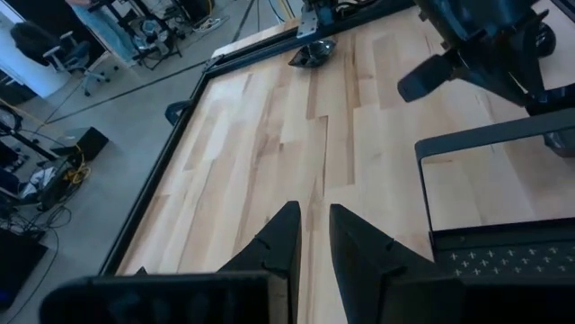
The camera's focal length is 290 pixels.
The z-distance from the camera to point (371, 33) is 60.9 cm.
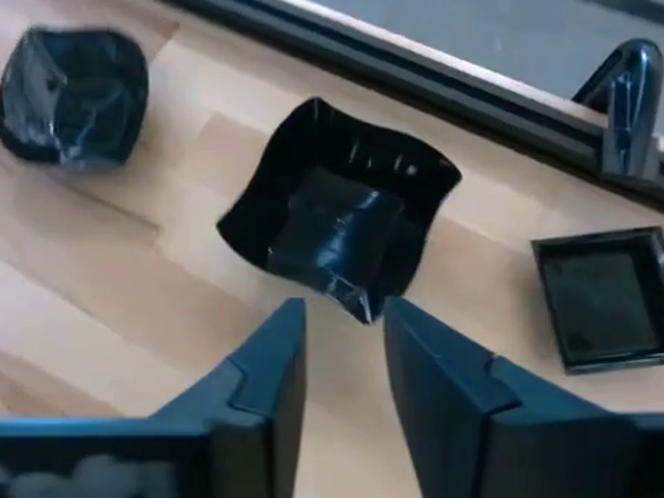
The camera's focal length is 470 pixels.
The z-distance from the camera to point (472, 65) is 25.9 cm.
